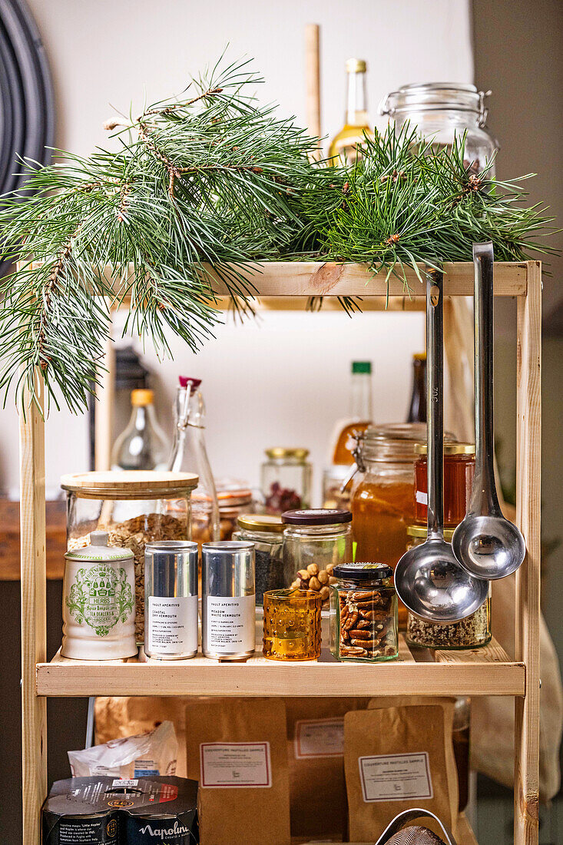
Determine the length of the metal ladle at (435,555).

Approx. 0.317 m.

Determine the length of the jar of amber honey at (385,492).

Approx. 0.210 m.

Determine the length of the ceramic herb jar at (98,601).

Approx. 0.118 m.

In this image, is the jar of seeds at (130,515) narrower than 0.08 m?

No.

